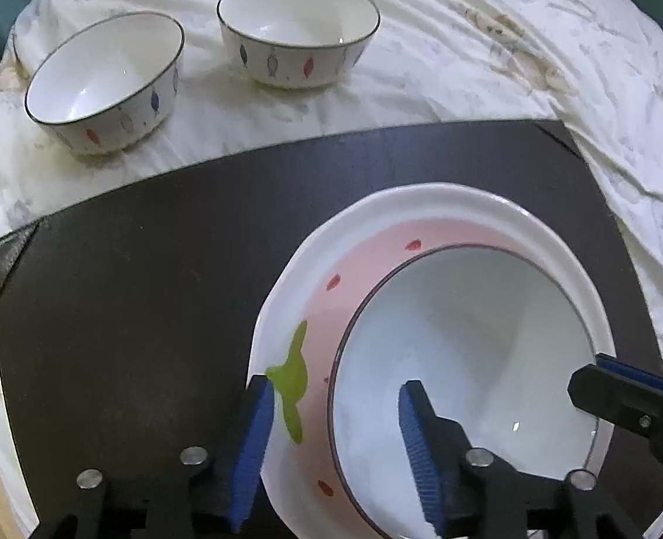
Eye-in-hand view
Along the viewing direction, how far away is the bowl seen at [473, 390]? About 142 mm from the camera.
distance the bowl seen at [473, 390] and pixel [476, 359] It comes to 15 mm.
Pixel [522, 477] — depth? Maybe 66 mm.
How far is pixel [347, 188] from me, looking through this camera? 213 mm from the camera.
From the camera, how far is pixel [476, 359]? The depth is 141 mm.
What's the 3D distance pixel [303, 373] to pixel [73, 469]? roughly 148 mm
What's the 3D distance pixel [222, 114] to pixel [522, 477]? approx 247 mm
Estimate the distance between the camera and pixel [222, 114]. It's roughly 219 mm from the lens.
